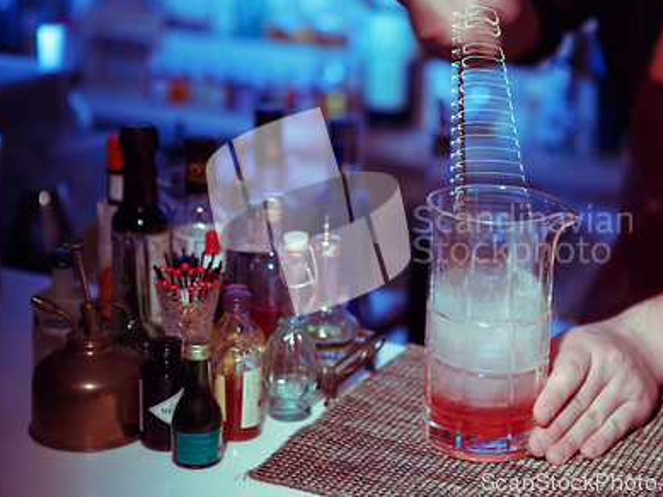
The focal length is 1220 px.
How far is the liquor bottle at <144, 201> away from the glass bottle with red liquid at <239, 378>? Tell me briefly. Around 0.196 m, point to point.
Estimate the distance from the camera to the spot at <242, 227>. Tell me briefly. 1.055 m or so.
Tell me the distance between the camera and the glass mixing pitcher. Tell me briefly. I'd estimate 0.879 m.
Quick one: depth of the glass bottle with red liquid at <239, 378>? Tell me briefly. Roughly 0.925 m.
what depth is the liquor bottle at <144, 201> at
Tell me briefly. Depth: 1.030 m.
